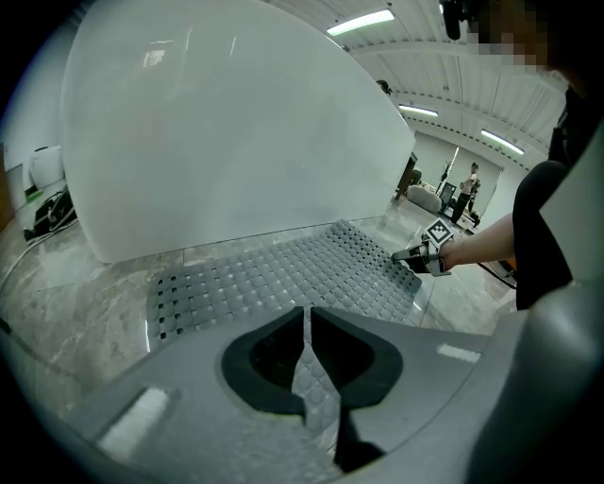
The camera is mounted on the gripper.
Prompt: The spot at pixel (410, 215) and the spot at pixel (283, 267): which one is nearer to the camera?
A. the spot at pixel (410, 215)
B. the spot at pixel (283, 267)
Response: B

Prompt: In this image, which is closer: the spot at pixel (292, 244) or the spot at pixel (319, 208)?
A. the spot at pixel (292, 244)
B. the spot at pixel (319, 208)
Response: A

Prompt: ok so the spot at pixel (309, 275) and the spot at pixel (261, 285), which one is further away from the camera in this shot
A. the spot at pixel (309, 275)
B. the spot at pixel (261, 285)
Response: A

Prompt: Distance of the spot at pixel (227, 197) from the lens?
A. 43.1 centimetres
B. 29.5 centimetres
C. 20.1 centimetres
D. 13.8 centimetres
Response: B

